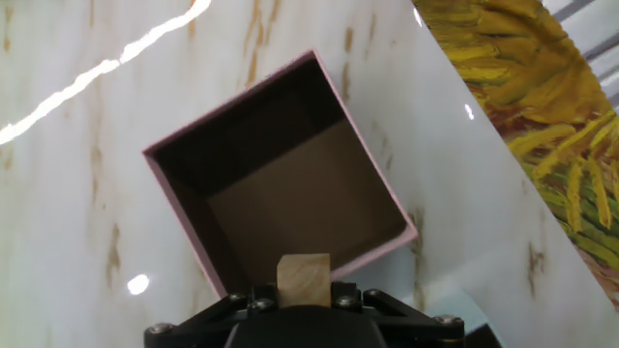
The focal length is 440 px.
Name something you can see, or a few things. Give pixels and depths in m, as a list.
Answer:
- small pale wooden block (303,278): 0.144 m
- small square pink-walled box (177,207): 0.317 m

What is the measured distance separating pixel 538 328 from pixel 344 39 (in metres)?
0.28

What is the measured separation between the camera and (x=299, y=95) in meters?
0.37

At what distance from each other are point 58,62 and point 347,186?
0.28 metres

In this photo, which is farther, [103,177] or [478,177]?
[103,177]

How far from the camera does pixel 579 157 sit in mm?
348

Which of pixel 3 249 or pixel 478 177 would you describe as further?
pixel 3 249

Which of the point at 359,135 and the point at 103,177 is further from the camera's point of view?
the point at 103,177

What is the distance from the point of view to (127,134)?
0.39 meters

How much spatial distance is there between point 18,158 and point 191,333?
1.201 feet

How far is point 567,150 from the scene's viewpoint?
349mm

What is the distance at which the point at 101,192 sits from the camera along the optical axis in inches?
15.27

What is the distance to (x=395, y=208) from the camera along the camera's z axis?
36.0 centimetres

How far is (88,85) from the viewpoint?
1.275 ft

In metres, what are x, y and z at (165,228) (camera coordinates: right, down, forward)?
(-0.128, 0.051, 0.382)

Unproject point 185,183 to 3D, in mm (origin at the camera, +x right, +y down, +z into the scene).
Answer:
(-104, 11, 357)

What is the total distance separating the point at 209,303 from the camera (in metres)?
0.38

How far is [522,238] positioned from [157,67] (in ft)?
1.11
